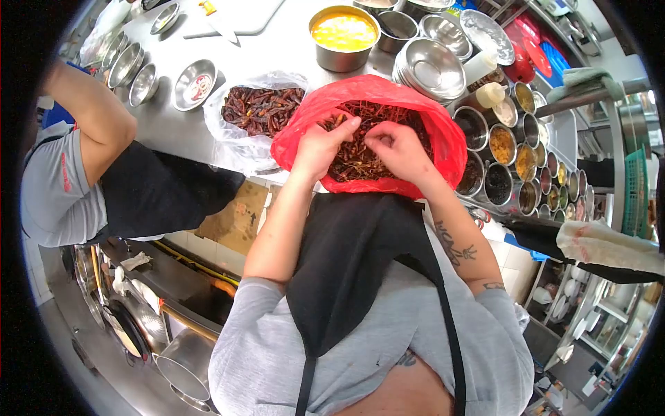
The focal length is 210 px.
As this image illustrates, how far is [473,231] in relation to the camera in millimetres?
316

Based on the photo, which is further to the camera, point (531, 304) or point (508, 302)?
point (531, 304)

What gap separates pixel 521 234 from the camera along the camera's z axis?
0.533 metres

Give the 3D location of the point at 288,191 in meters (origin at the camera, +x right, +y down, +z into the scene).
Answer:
(-0.095, -0.021, 0.330)

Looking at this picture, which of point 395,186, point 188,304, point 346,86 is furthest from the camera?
point 188,304

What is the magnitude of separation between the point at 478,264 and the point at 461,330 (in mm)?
167

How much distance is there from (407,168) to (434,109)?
115mm

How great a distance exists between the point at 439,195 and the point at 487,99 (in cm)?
30.4

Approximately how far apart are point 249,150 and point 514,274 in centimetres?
237.5

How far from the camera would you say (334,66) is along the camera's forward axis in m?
0.481

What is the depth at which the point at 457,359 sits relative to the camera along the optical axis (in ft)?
0.484

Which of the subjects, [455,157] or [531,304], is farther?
[531,304]

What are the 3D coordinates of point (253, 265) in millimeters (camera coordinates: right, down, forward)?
(-163, 104, 334)

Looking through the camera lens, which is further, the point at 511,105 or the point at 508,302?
the point at 511,105

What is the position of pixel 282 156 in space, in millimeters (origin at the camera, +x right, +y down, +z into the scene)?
(-110, -82, 343)

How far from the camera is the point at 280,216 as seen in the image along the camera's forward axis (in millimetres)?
333

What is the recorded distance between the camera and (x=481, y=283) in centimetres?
29.2

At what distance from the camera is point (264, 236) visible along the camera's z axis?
0.337 meters

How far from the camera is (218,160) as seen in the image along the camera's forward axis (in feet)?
1.625

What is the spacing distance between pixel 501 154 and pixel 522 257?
161.0cm

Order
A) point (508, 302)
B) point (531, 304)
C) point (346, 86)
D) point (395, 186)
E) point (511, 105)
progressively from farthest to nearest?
point (531, 304)
point (511, 105)
point (395, 186)
point (346, 86)
point (508, 302)

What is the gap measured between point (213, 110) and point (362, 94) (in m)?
0.353

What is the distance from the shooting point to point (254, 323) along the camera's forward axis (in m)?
0.205
